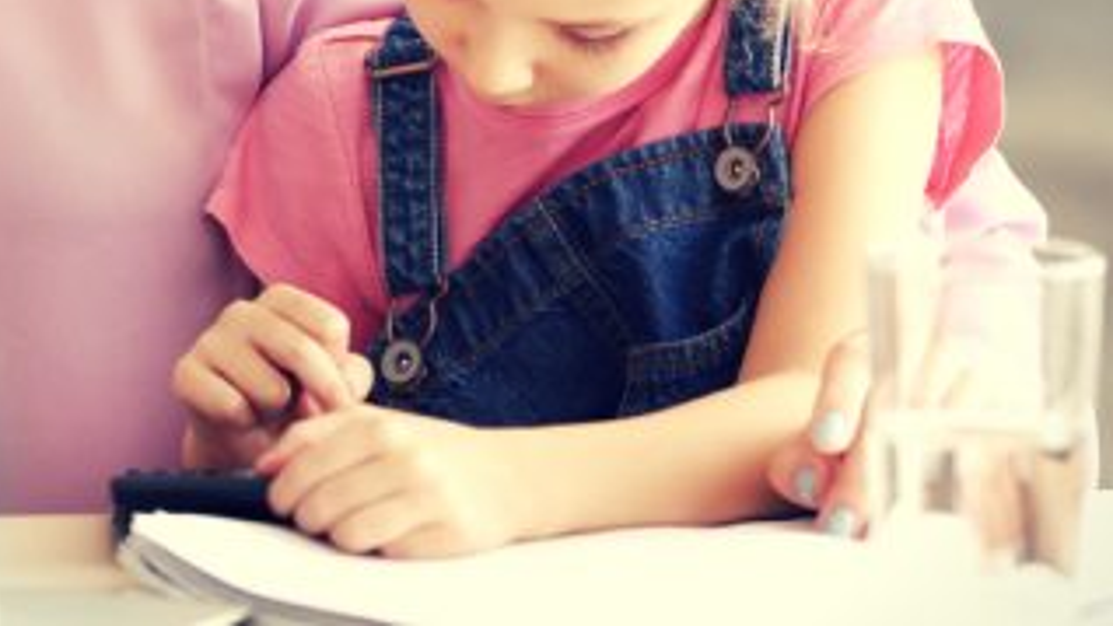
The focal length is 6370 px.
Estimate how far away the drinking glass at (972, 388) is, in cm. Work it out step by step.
Opposite edges: (1002, 245), (1002, 568)
Actual size ≈ 9.5 cm
Size in the image = 568 − 245 = 323 px
Depth = focal length × actual size ÷ size in the image = 6370 × 9.5 ÷ 323 = 187.4 cm
